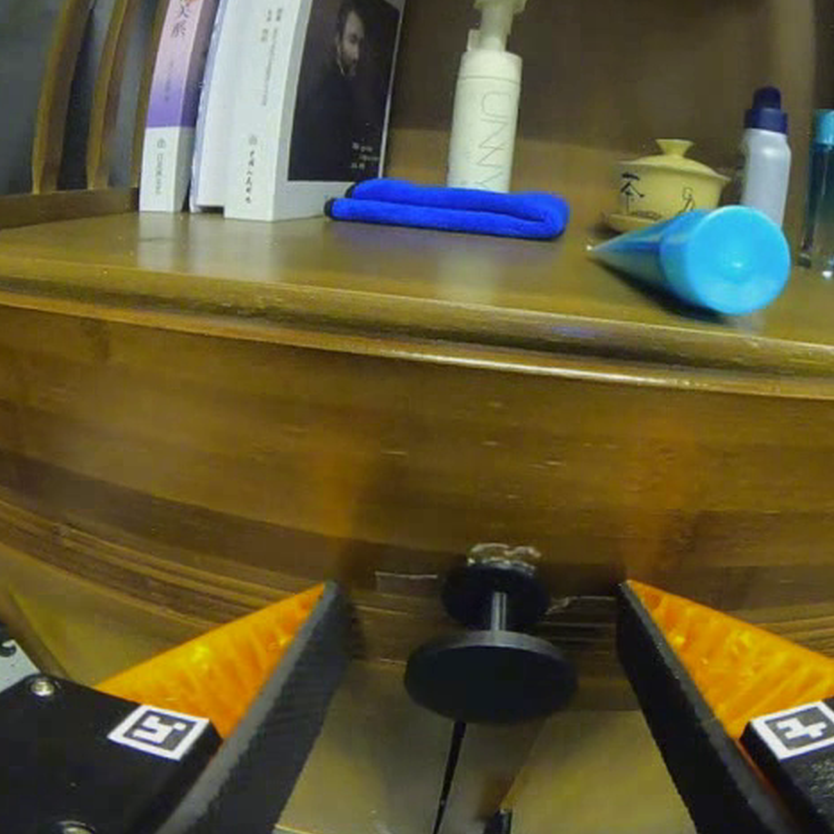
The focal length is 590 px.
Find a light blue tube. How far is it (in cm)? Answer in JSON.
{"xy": [708, 258], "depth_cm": 14.5}
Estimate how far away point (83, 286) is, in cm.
13.8
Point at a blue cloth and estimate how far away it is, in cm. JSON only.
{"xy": [383, 200], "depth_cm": 34.0}
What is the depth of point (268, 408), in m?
0.13
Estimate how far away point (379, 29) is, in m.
0.38
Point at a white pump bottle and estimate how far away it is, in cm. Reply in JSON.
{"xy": [486, 106], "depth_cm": 36.1}
